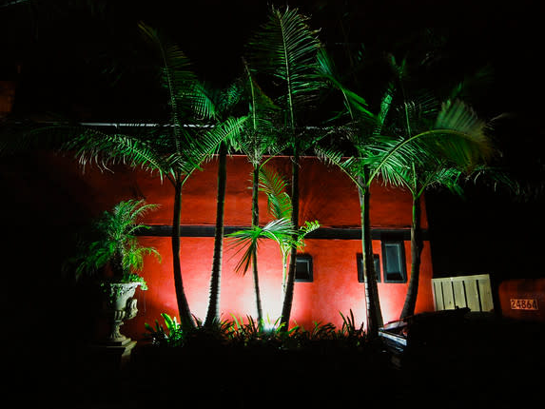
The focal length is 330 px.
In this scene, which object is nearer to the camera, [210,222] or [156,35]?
[156,35]

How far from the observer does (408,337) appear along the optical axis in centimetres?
304

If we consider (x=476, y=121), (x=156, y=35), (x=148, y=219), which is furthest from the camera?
(x=148, y=219)

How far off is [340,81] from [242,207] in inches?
105

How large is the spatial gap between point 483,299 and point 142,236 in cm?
524

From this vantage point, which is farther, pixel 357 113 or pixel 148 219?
pixel 148 219

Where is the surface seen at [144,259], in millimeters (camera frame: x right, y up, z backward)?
(-2139, -909, -5446)

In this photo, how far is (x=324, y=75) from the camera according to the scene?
13.7 feet

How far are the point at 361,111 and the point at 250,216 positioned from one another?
2.58m

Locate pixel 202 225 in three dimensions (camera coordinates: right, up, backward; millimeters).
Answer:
(-1222, -370, -5661)

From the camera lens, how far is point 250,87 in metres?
4.23

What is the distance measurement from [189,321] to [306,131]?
2.98 metres

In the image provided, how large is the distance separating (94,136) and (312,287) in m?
3.95

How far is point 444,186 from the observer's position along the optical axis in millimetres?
6125

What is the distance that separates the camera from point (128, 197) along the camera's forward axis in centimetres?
570

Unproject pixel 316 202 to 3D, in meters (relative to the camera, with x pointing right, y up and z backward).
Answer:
(0.78, 0.04, -5.88)

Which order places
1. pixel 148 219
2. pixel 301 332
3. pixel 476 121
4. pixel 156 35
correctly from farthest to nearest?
pixel 148 219
pixel 301 332
pixel 156 35
pixel 476 121

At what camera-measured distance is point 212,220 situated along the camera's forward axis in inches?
225

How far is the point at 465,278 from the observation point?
4746 mm

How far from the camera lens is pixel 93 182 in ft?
18.6

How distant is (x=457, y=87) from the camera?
14.4 ft

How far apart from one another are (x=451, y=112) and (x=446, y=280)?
10.3 feet

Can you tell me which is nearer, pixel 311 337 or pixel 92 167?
pixel 311 337
